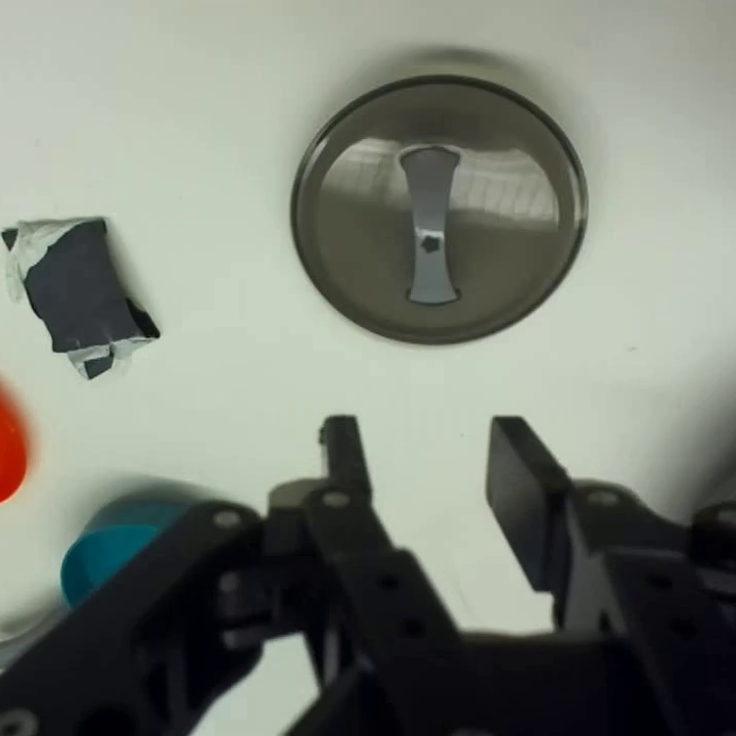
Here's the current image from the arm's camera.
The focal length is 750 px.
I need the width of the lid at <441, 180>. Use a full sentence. The physical width of the lid at <441, 180> comes out to 0.113 m.
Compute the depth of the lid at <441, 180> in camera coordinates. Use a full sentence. Measured from the camera, the lid at <441, 180> is 0.288 m away.
